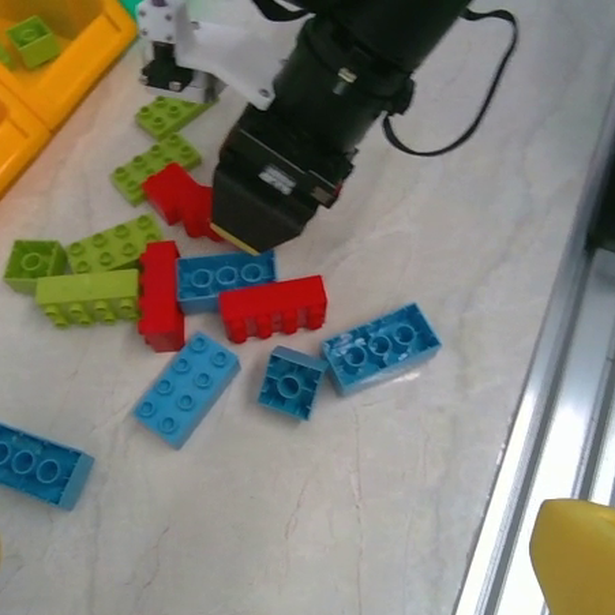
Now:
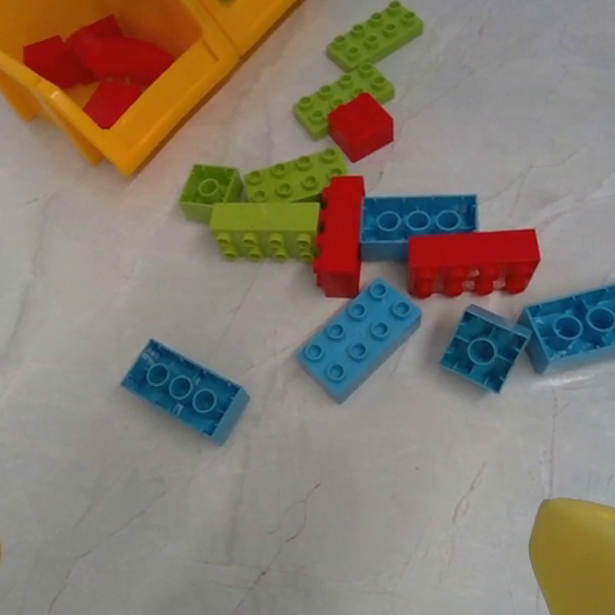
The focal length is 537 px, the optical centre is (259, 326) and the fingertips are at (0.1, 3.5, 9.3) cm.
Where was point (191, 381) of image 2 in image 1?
[33, 454]
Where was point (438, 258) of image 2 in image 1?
[245, 309]
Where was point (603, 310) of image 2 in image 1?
[381, 337]
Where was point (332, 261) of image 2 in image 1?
[153, 322]
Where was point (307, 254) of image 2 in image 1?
[133, 316]
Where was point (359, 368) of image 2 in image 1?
[188, 417]
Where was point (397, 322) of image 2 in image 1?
[218, 370]
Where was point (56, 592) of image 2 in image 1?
out of view
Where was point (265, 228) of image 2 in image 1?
[89, 298]
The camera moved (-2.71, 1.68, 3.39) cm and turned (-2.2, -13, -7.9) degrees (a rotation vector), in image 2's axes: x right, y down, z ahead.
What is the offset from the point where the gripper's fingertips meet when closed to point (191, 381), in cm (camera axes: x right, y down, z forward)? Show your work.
Match in image 1: (33, 454)
Lens distortion: small
With the camera's turn undone = (33, 454) rotated by (2.2, 13, 7.9) degrees = (154, 403)
Parallax in x = 154 - 191 = -37 px
Pixels from centre = 154 - 259 = -105 px
Depth = (focal length × move right - pixels from centre × move ahead) / parallax = (537 × (-2.71) - (-105) × 3.39) / (-37) = (-1455.27 - (-355.95)) / (-37) = -1099.32 / (-37) = 29.7 cm
Right of the camera = (x - centre x) × depth / focal length = (191 - 259) × 29.7 / 537 = -3.8 cm
Down from the camera = (y - centre y) × depth / focal length = (381 - 326) × 29.7 / 537 = 3.0 cm
From the fingertips = (right, down, depth) - fingertips = (-3.8, 3.0, 29.7) - (0.1, 3.5, 9.3) = (-3.9, -0.5, 20.4) cm
Would closing now pinch that exact spot? no
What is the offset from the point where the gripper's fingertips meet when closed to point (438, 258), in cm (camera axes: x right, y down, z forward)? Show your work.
Match in image 1: (245, 309)
Lens distortion: small
With the camera's turn undone = (245, 309) rotated by (2.2, 13, 7.9) degrees = (372, 294)
Parallax in x = 372 - 438 = -66 px
Pixels from centre = 372 - 259 = 113 px
Depth = (focal length × move right - pixels from centre × move ahead) / parallax = (537 × (-2.71) - 113 × 3.39) / (-66) = (-1455.27 - 383.07) / (-66) = -1838.34 / (-66) = 27.9 cm
Right of the camera = (x - centre x) × depth / focal length = (438 - 259) × 27.9 / 537 = 9.3 cm
Down from the camera = (y - centre y) × depth / focal length = (258 - 326) × 27.9 / 537 = -3.5 cm
From the fingertips = (right, down, depth) - fingertips = (9.3, -3.5, 27.9) - (0.1, 3.5, 9.3) = (9.2, -7.0, 18.6) cm
Would closing now pinch that exact spot? no
